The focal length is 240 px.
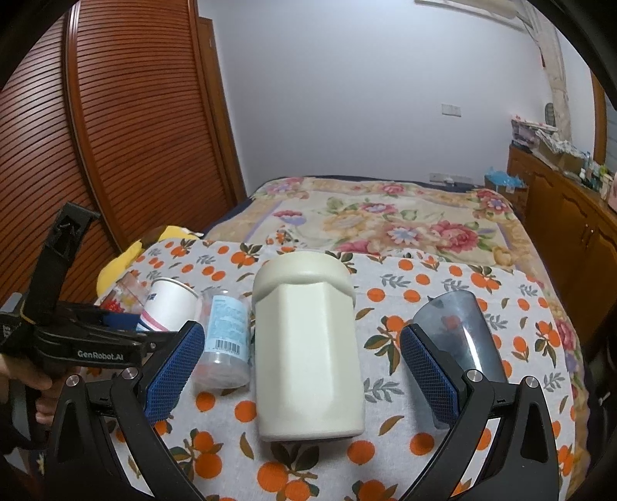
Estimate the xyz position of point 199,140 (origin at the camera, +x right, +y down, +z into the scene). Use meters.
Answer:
(-0.504, -0.566, 0.990)

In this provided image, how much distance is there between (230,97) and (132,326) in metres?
2.29

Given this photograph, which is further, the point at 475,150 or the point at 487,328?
the point at 475,150

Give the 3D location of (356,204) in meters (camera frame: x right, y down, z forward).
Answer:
(0.241, -0.229, 1.027)

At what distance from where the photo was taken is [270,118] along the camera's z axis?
1851 millimetres

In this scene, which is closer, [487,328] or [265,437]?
[265,437]

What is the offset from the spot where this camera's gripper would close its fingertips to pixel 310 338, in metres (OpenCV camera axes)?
(0.004, 0.014, 0.010)

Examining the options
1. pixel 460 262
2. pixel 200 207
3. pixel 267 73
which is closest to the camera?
pixel 460 262

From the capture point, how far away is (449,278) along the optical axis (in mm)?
255

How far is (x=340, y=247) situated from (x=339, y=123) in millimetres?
1437

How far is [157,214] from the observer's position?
0.82m

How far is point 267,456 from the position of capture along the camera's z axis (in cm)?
13.4

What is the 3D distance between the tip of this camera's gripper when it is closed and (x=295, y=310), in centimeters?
2.6

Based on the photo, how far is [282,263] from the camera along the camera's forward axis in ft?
0.59

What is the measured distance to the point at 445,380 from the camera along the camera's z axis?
6.5 cm

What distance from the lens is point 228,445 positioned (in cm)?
14.1

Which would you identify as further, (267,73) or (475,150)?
(267,73)

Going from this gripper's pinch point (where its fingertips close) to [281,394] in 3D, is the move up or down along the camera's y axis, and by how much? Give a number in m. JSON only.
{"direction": "down", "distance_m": 0.042}

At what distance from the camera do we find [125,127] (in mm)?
589

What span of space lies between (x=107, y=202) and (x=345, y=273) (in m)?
0.83

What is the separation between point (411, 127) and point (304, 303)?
1.97 m

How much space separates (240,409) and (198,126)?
3.913 feet

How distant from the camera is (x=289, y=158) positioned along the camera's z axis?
205.3cm

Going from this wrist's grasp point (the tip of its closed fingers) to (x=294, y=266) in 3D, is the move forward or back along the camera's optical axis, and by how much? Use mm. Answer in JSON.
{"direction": "forward", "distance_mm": 47}

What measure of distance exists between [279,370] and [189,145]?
1116 mm

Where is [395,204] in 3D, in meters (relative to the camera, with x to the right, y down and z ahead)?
(0.417, -0.228, 0.984)

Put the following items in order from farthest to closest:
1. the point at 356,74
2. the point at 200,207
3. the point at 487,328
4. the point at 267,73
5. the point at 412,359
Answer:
1. the point at 267,73
2. the point at 356,74
3. the point at 200,207
4. the point at 487,328
5. the point at 412,359
